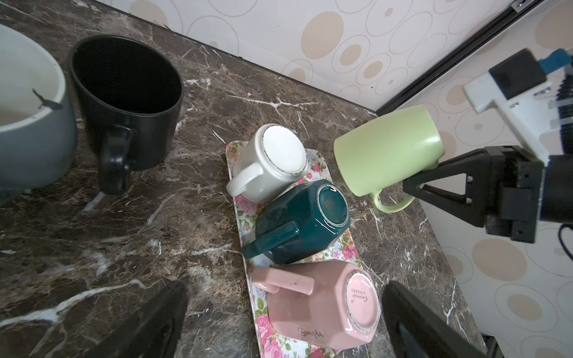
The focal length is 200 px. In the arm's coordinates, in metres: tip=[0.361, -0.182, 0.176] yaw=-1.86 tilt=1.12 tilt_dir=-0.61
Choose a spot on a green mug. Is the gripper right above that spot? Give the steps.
Green mug: pixel (394, 146)
Where the gripper would land: (196, 306)
Gap right in the picture ≈ 0.137 m
Gap up in the picture ≈ 0.139 m
Picture right, in the arm's axes = (cos(yaw), sin(yaw)) = (cos(-1.86), sin(-1.86)) = (-0.285, -0.958)
Picture up, in the arm's axes = (-sin(yaw), cos(yaw)) = (0.958, -0.285)
Move = gap right * picture right + gap up * picture up = 0.137 * (-0.285, -0.958) + 0.139 * (0.958, -0.285) = (0.094, -0.171) m
New position = tip + move = (0.361, -0.182) + (0.094, -0.171) = (0.455, -0.353) m
Distance to move = sqrt(0.094^2 + (-0.171)^2) = 0.195 m
Lined up (within 0.02 m)? 0.195 >= 0.02, so no
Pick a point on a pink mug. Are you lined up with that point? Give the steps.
Pink mug: pixel (321, 296)
Where the gripper would land: (196, 306)
Gap right in the picture ≈ 0.087 m
Gap up in the picture ≈ 0.006 m
Picture right, in the arm's axes = (cos(yaw), sin(yaw)) = (cos(-1.86), sin(-1.86)) = (-0.285, -0.958)
Picture up, in the arm's axes = (-sin(yaw), cos(yaw)) = (0.958, -0.285)
Move = gap right * picture right + gap up * picture up = 0.087 * (-0.285, -0.958) + 0.006 * (0.958, -0.285) = (-0.019, -0.085) m
New position = tip + move = (0.361, -0.182) + (-0.019, -0.085) = (0.342, -0.267) m
Distance to move = sqrt((-0.019)^2 + (-0.085)^2) = 0.087 m
Lined up (within 0.02 m)? 0.087 >= 0.02, so no
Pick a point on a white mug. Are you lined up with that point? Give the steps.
White mug: pixel (269, 167)
Where the gripper would land: (196, 306)
Gap right in the picture ≈ 0.035 m
Gap up in the picture ≈ 0.131 m
Picture right, in the arm's axes = (cos(yaw), sin(yaw)) = (cos(-1.86), sin(-1.86)) = (-0.285, -0.958)
Picture up, in the arm's axes = (-sin(yaw), cos(yaw)) = (0.958, -0.285)
Move = gap right * picture right + gap up * picture up = 0.035 * (-0.285, -0.958) + 0.131 * (0.958, -0.285) = (0.116, -0.071) m
New position = tip + move = (0.361, -0.182) + (0.116, -0.071) = (0.477, -0.253) m
Distance to move = sqrt(0.116^2 + (-0.071)^2) = 0.136 m
Lined up (within 0.02 m)? 0.136 >= 0.02, so no
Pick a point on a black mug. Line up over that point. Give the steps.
Black mug: pixel (128, 82)
Where the gripper would land: (196, 306)
Gap right in the picture ≈ -0.125 m
Gap up in the picture ≈ 0.188 m
Picture right, in the arm's axes = (cos(yaw), sin(yaw)) = (cos(-1.86), sin(-1.86)) = (-0.285, -0.958)
Picture up, in the arm's axes = (-sin(yaw), cos(yaw)) = (0.958, -0.285)
Move = gap right * picture right + gap up * picture up = -0.125 * (-0.285, -0.958) + 0.188 * (0.958, -0.285) = (0.216, 0.066) m
New position = tip + move = (0.361, -0.182) + (0.216, 0.066) = (0.577, -0.116) m
Distance to move = sqrt(0.216^2 + 0.066^2) = 0.226 m
Already lined up (within 0.02 m)? 0.226 >= 0.02, so no
